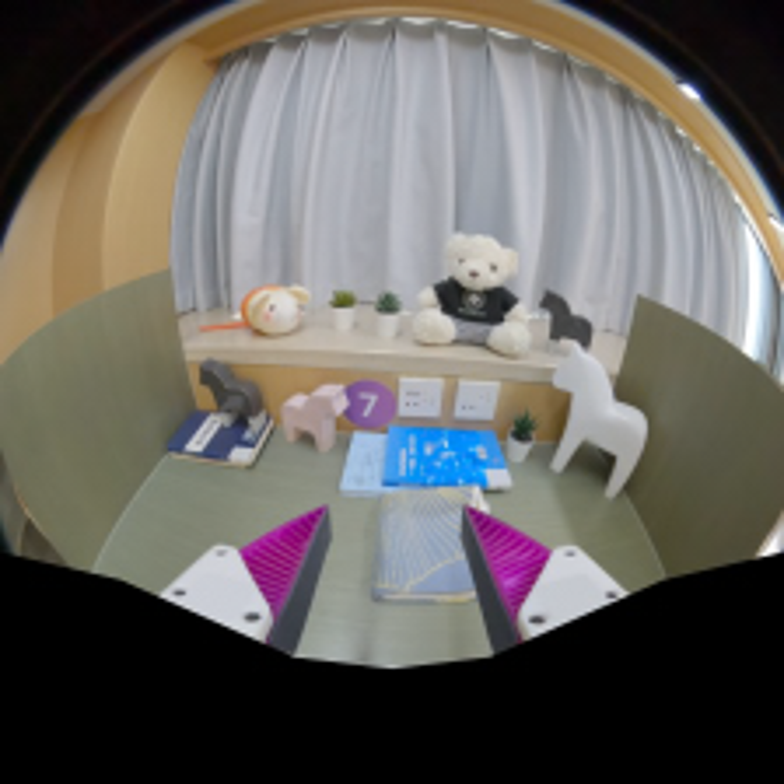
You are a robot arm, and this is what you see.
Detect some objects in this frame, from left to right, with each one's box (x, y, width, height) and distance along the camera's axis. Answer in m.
- dark blue book: [168, 410, 105, 56], 0.592 m
- orange and white plush toy: [200, 287, 112, 49], 0.613 m
- dark grey horse figurine: [200, 360, 62, 60], 0.579 m
- pink horse figurine: [280, 385, 70, 67], 0.572 m
- small potted plant: [329, 290, 28, 42], 0.688 m
- light blue booklet: [340, 430, 59, 67], 0.542 m
- grey patterned notebook: [371, 486, 115, 116], 0.398 m
- small potted plant: [374, 290, 28, 50], 0.643 m
- blue book: [385, 427, 126, 63], 0.581 m
- white wall socket: [399, 378, 45, 38], 0.626 m
- white teddy bear: [413, 234, 119, 123], 0.614 m
- white wall socket: [455, 378, 45, 42], 0.623 m
- small potted plant: [508, 410, 31, 52], 0.597 m
- dark grey horse figurine: [539, 290, 53, 60], 0.602 m
- white horse figurine: [550, 343, 98, 154], 0.477 m

